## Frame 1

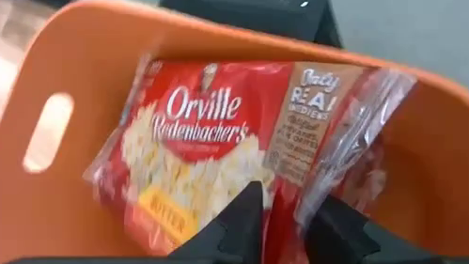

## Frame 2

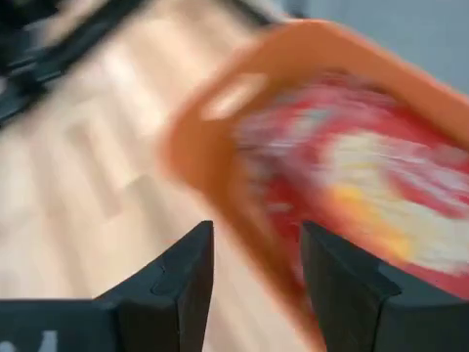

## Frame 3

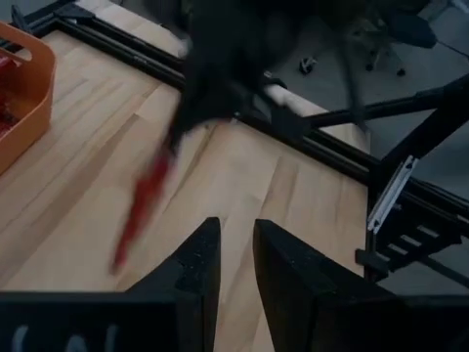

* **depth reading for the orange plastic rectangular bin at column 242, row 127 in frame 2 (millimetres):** 295
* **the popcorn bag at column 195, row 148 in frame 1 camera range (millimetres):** 156
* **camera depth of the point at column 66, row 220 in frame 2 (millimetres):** 446
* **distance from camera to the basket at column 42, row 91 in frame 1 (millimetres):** 222
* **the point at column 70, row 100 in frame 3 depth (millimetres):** 532
